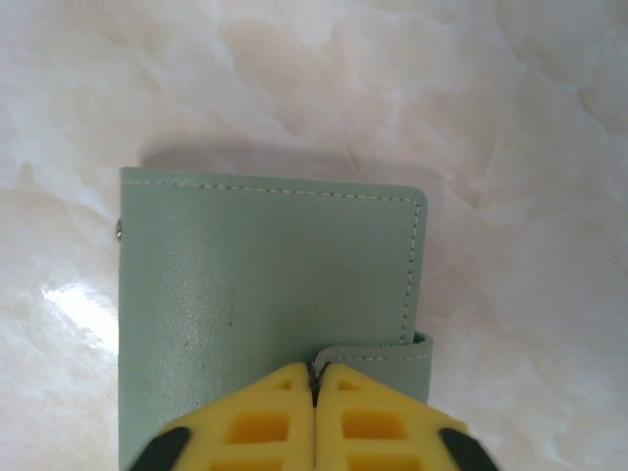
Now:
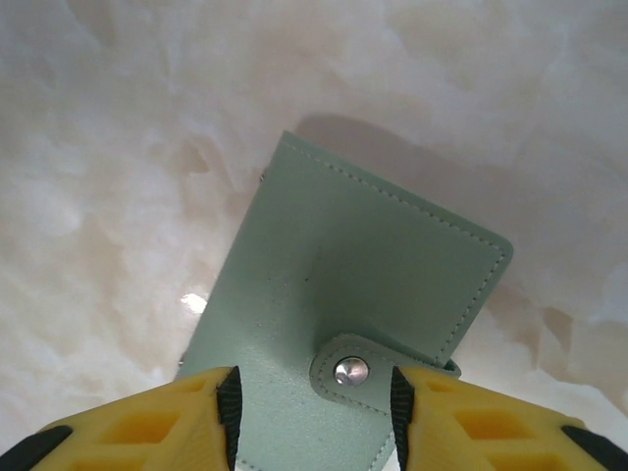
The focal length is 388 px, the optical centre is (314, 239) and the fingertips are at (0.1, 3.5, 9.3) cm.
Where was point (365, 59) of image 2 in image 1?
[188, 67]
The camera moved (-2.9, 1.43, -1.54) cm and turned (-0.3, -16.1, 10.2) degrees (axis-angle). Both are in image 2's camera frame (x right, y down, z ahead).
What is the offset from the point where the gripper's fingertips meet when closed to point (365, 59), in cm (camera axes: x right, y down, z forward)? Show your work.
In image 1: (188, 67)
Lens distortion: small
Corrected for the turn = (188, 67) rotated by (0.3, 16.1, -10.2) degrees = (274, 89)
Disparity in x = 274 - 365 = -91 px
Pixels from centre = 274 - 314 = -40 px
Depth = (focal length * move right - pixels from centre * move ahead) / disparity = (388 * (-2.9) - (-40) * (-1.54)) / (-91) = (-1125.2 - 61.6) / (-91) = -1186.8 / (-91) = 13.0 cm
Right of the camera = (x - centre x) * depth / focal length = (365 - 314) * 13.0 / 388 = 1.7 cm
Down from the camera = (y - centre y) * depth / focal length = (59 - 239) * 13.0 / 388 = -6.0 cm
From the fingertips = (right, down, depth) - fingertips = (1.7, -6.0, 13.0) - (0.1, 3.5, 9.3) = (1.6, -9.5, 3.7) cm
Between the fingers? no
